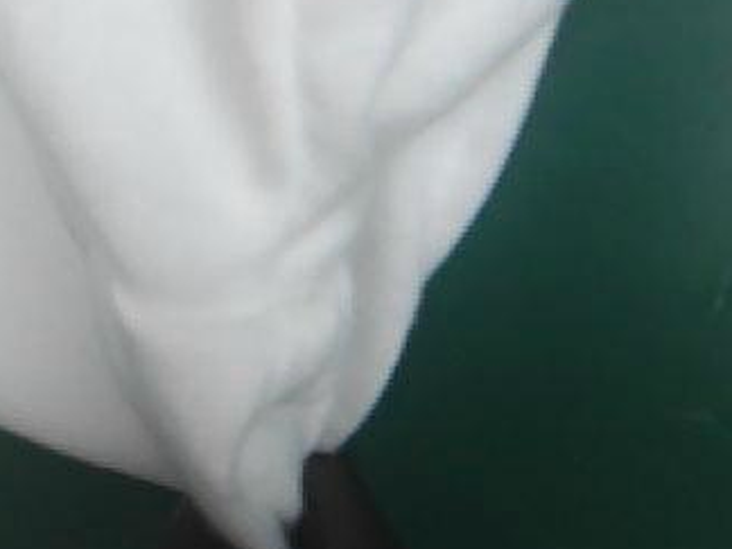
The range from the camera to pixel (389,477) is 119 millimetres.
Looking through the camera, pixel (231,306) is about 104 millimetres away.
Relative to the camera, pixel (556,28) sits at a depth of 103 millimetres.
